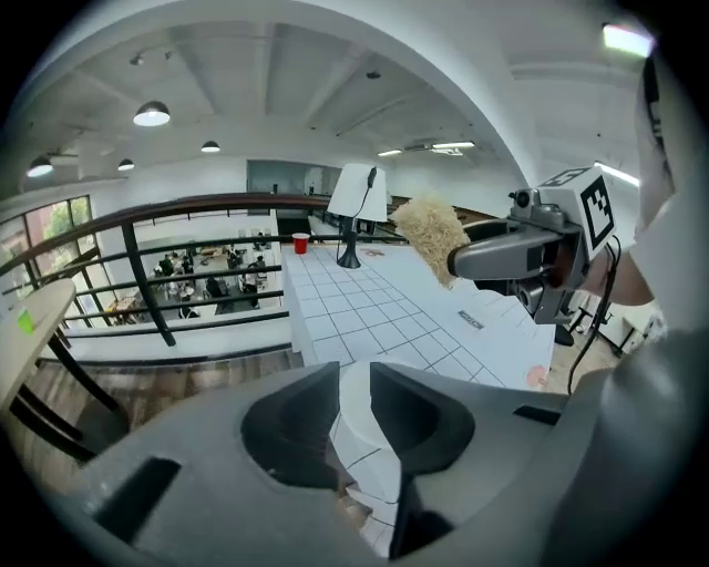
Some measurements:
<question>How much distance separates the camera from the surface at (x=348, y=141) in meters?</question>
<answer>4.71 meters.</answer>
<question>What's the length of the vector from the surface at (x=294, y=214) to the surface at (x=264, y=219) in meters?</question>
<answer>1.04 meters.</answer>
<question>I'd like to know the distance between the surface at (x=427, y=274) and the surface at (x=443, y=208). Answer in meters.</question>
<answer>0.64 meters.</answer>
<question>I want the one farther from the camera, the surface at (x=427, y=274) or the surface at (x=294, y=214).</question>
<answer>The surface at (x=294, y=214).</answer>
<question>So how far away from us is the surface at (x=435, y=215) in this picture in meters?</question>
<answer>0.12 meters.</answer>
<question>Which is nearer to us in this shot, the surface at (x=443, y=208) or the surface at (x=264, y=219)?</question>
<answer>The surface at (x=443, y=208).</answer>
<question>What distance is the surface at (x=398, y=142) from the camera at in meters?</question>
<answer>4.32 meters.</answer>
